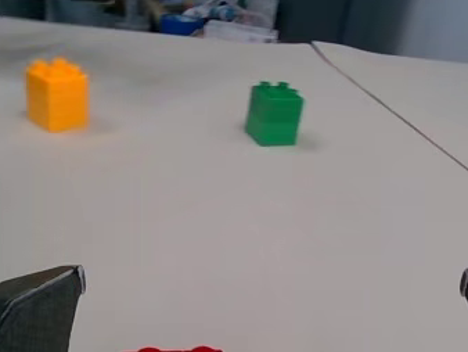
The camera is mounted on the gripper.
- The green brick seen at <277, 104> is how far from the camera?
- About 39 cm.
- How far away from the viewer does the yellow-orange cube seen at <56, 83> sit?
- It's roughly 35 cm from the lens.
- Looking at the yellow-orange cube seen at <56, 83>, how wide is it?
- Approximately 4 cm.
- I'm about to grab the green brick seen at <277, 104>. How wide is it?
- Just about 4 cm.
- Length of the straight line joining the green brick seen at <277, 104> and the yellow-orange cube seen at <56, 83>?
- Around 15 cm, point to point.
